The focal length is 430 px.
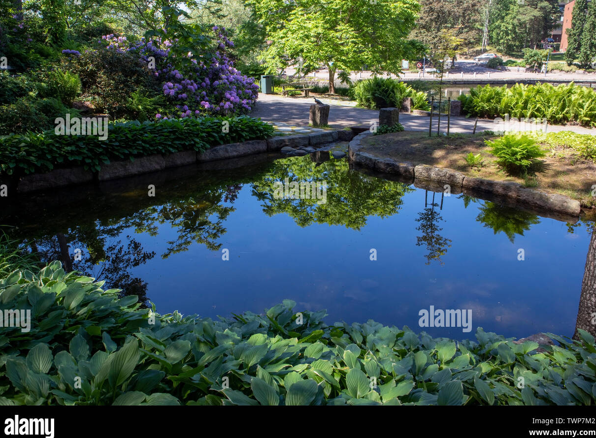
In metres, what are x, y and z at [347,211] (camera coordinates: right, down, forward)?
(0.74, -0.12, 6.56)

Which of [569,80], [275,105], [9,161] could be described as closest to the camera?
[9,161]

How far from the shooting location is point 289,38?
715 inches

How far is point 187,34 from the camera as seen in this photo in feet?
12.9

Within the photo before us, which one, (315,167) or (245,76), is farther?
(245,76)

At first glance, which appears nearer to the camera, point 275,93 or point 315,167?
point 315,167

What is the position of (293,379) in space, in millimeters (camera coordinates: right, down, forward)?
(-16, 613, 1660)

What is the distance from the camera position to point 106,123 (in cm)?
831

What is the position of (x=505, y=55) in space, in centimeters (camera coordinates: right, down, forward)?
(2761, -2179, 5706)

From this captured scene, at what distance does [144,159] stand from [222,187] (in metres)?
1.89

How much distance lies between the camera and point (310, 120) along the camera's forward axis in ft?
41.6

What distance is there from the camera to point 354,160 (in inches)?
374

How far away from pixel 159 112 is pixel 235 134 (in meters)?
1.88

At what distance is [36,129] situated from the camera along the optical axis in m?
7.93

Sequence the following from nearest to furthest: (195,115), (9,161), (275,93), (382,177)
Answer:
(9,161), (382,177), (195,115), (275,93)

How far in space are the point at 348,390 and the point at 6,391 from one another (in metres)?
1.33

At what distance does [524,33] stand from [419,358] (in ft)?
210

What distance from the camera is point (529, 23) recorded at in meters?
54.5

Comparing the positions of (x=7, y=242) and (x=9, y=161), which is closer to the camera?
(x=7, y=242)

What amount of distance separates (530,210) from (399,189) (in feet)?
6.97

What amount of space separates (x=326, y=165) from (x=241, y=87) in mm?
5049

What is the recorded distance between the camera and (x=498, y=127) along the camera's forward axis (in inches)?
451

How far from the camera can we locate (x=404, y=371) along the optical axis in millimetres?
1836
